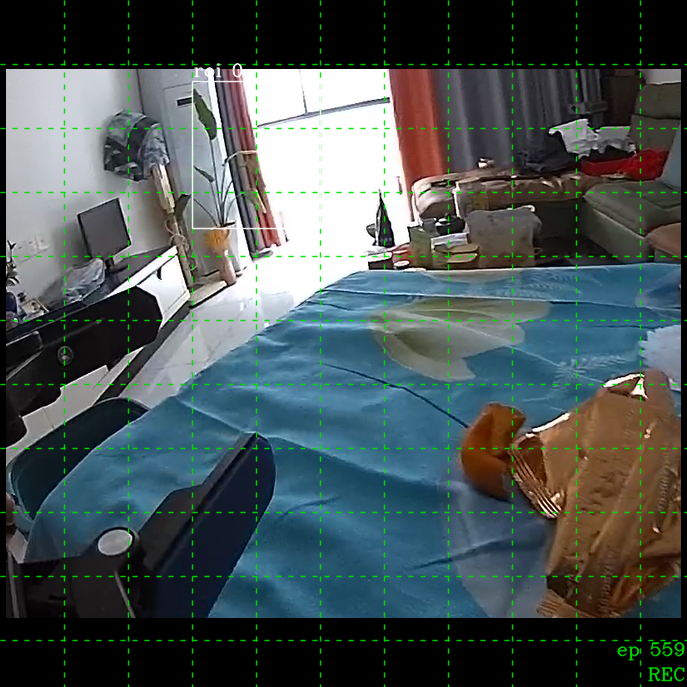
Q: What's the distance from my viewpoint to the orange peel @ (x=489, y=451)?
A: 25.4 cm
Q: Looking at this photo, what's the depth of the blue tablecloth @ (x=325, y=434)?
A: 32.8 cm
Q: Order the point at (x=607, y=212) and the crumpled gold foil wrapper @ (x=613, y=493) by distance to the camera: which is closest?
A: the crumpled gold foil wrapper @ (x=613, y=493)
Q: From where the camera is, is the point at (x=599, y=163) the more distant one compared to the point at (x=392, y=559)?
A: yes
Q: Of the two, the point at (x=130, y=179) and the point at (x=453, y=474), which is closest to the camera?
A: the point at (x=453, y=474)
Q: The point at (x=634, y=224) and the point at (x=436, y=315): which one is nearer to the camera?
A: the point at (x=436, y=315)
